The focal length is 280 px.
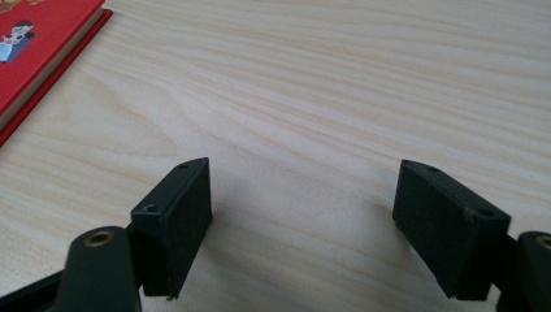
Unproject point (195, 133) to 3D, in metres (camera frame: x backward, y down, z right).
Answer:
(-0.124, -0.010, -0.035)

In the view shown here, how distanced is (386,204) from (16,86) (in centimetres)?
16.4

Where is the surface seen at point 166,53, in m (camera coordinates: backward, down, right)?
(-0.150, -0.054, -0.058)

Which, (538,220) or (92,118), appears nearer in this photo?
(538,220)

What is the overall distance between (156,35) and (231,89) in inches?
2.41

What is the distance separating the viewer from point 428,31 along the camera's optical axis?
15.9 cm

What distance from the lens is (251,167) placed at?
0.116m

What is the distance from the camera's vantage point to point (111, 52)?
0.151 metres

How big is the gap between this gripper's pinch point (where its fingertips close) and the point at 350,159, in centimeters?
2.4

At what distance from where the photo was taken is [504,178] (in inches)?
4.44

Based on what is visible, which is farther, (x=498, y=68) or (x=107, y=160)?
(x=498, y=68)

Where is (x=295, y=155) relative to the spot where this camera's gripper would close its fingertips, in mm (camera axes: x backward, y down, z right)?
(-6, -7, 0)

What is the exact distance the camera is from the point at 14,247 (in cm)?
9.9

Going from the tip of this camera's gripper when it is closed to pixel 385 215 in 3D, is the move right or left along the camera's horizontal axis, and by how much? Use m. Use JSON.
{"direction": "right", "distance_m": 0.032}

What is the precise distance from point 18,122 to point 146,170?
0.066 metres

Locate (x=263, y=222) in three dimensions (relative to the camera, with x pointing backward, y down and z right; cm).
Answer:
(-10.4, 2.5, -0.4)

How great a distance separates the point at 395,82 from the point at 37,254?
16.5cm

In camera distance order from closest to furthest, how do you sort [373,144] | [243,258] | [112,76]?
1. [243,258]
2. [373,144]
3. [112,76]

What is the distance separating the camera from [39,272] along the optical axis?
95 millimetres

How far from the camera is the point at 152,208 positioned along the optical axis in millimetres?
59

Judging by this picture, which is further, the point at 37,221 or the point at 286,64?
the point at 286,64

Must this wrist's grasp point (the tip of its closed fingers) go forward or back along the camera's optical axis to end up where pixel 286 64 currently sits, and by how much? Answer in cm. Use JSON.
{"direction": "forward", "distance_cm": 3.3}

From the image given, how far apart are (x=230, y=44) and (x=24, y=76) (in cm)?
9.6

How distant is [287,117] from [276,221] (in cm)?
4.8

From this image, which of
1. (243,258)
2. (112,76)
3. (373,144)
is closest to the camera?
(243,258)

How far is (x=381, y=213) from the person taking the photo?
0.106m

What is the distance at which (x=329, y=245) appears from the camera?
0.100m
